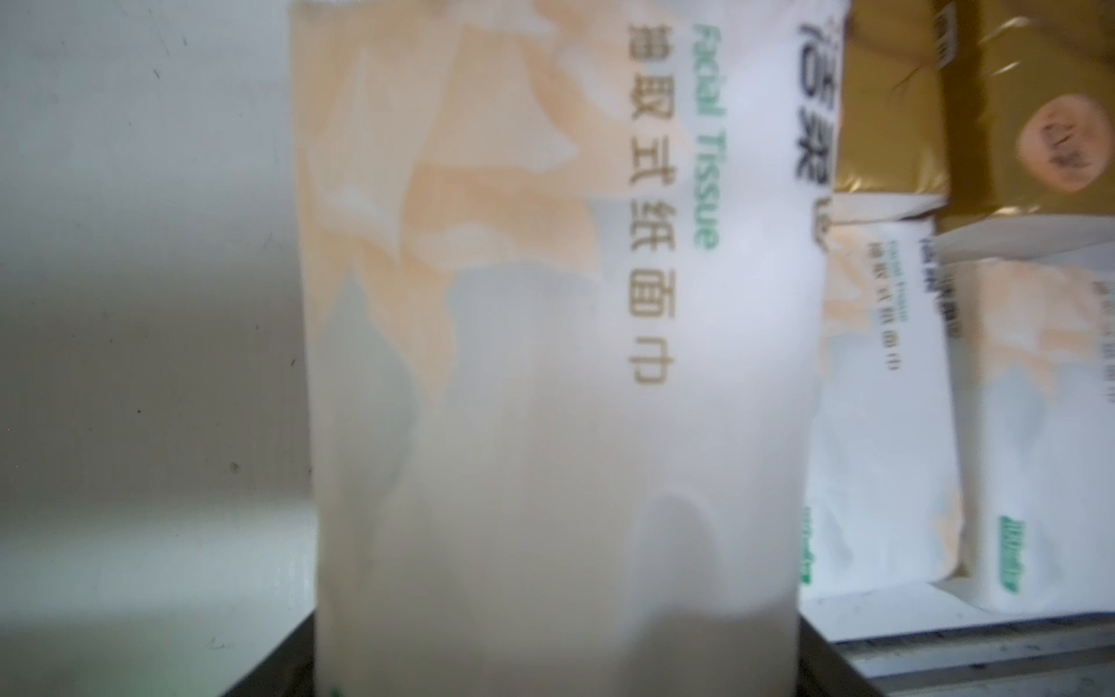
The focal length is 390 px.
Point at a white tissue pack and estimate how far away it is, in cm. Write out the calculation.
Location: (880, 535)
Endpoints: (878, 588), (900, 221)
Apparent span = sqrt((900 - 878)**2 + (588 - 221)**2) = 368 px
Physical span ~ 13.2 cm
Distance from the camera = focal length * physical span / apparent span = 390 * 13.2 / 368 = 14.0 cm
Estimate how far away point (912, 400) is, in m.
0.149
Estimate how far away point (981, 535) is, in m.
0.154
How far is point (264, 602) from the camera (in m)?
0.177
